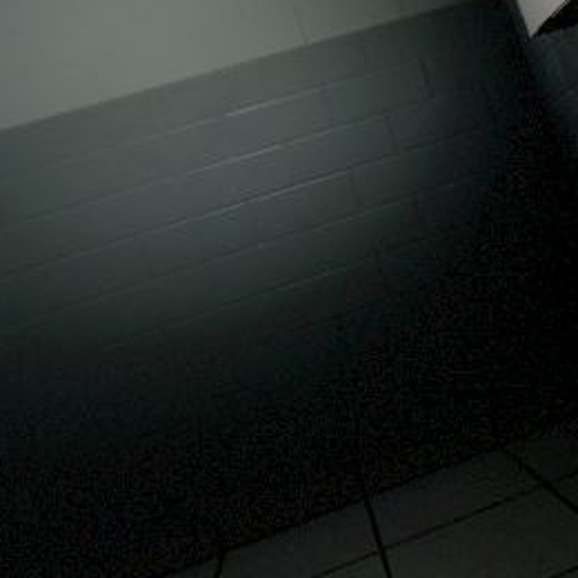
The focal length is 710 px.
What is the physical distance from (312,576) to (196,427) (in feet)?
2.29

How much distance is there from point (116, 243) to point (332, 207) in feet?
2.53

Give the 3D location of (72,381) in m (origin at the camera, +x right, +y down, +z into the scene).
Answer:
(-0.72, 0.28, 2.65)

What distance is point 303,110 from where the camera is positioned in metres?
2.61

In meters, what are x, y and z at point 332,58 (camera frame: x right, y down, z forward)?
(0.17, -0.89, 2.60)

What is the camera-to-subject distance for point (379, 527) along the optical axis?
2.30m

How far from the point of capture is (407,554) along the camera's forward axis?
2.03m

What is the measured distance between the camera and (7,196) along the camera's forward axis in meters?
2.64

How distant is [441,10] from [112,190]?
1412mm

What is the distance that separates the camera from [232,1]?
2.61 m

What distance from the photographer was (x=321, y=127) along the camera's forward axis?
8.56 feet

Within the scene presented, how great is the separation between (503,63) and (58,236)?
5.78 ft

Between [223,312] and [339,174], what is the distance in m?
0.64

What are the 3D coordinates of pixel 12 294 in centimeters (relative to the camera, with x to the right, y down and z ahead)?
(-93, -2, 265)

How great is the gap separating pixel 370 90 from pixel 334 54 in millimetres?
194

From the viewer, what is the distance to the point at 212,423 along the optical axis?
2.64 meters

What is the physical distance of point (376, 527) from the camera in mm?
2305

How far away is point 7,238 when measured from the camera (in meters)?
2.64
